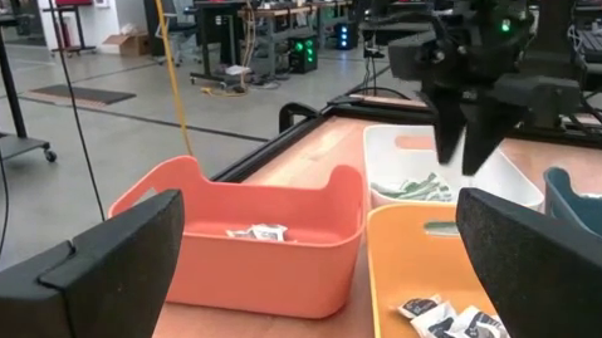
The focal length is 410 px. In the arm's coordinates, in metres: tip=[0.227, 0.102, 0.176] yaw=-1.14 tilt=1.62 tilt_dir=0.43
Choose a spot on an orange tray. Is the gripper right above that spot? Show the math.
Orange tray: pixel (282, 278)
Where the gripper would land: below the image
Offset right in the image ≈ -0.015 m
Offset up in the image ≈ 0.153 m
Image right, in the arm's axes = (cos(yaw), sin(yaw)) = (cos(-1.14), sin(-1.14)) = (0.418, -0.909)
Image up, in the arm's axes = (-sin(yaw), cos(yaw)) = (0.909, 0.418)
Move = offset right × image right + offset up × image up = -0.015 × (0.418, -0.909) + 0.153 × (0.909, 0.418) = (0.133, 0.078) m
Target = tip + move = (0.227, 0.102) + (0.133, 0.078) = (0.360, 0.180) m
Length of the move = √(0.133² + 0.078²) = 0.154 m
Lined up (within 0.02 m)? 0.154 ≥ 0.02, so no
